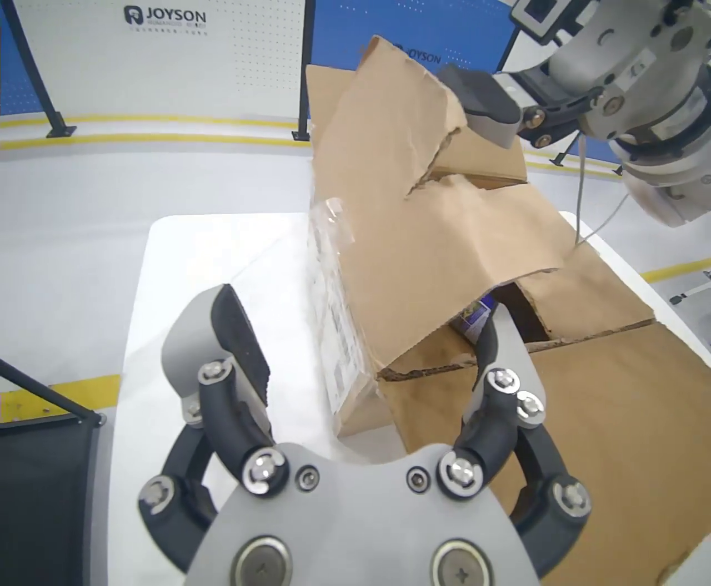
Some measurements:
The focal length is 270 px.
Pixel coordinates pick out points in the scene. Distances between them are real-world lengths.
- The point at (594, 112) from the point at (536, 99), distance?
- 3.5 cm
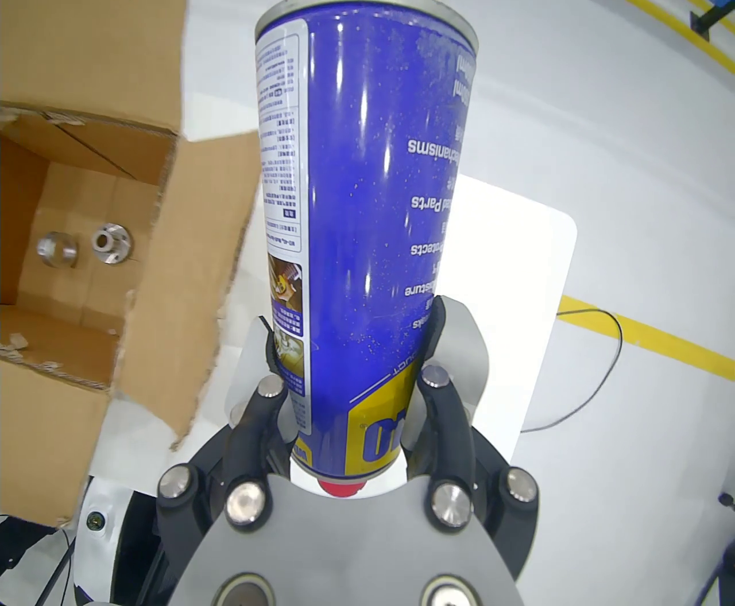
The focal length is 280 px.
- The point at (578, 383) from the point at (239, 152), distance?
- 134.1 cm
